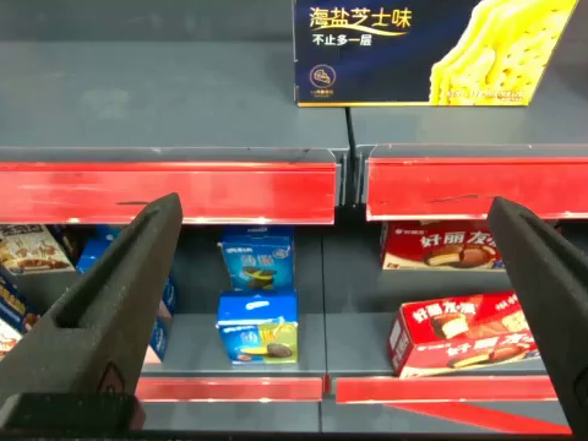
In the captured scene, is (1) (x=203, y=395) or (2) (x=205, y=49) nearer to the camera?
(2) (x=205, y=49)

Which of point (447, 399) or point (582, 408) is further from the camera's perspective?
point (447, 399)

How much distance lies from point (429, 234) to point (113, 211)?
47.4cm

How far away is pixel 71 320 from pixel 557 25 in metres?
0.28

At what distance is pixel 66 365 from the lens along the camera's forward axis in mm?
69

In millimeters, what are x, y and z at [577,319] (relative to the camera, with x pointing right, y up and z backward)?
(59, -20, -80)

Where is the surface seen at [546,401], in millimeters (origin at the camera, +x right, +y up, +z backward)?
(387, -277, -593)

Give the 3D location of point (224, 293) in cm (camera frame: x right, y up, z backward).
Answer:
(-8.7, -9.2, -51.1)

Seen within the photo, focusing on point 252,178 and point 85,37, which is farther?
point 85,37

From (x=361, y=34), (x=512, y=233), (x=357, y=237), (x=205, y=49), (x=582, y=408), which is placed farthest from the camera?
(x=357, y=237)

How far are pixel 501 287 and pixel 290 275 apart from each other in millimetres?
346

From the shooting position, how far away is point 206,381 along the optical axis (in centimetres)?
58.3

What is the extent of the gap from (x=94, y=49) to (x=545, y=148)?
0.35m

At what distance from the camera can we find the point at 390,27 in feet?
0.77

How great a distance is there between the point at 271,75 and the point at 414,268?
46.6 centimetres

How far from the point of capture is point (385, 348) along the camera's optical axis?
0.59 metres

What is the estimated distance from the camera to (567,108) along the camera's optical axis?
26.7 centimetres

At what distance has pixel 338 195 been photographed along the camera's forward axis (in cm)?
26.1

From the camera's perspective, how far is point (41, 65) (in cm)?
32.4

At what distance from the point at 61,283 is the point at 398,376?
0.56 m

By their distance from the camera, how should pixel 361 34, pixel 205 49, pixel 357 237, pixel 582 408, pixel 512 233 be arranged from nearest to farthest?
pixel 582 408
pixel 512 233
pixel 361 34
pixel 205 49
pixel 357 237

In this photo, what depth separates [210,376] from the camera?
0.58 m

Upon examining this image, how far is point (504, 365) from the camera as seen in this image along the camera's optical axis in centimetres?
55.9
